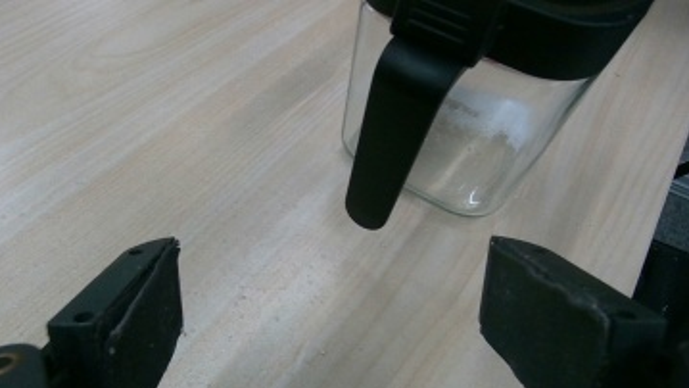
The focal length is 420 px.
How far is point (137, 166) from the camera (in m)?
0.18
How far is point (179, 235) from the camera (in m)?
0.16
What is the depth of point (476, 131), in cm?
13.1
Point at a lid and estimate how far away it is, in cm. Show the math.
Location: (561, 37)
Opposite edges: (494, 40), (624, 40)
Span in pixels = 624 - 494 = 130 px
Actual span ≈ 3.1 cm
Depth = focal length * actual span / span in pixels = 420 * 3.1 / 130 = 10.0 cm
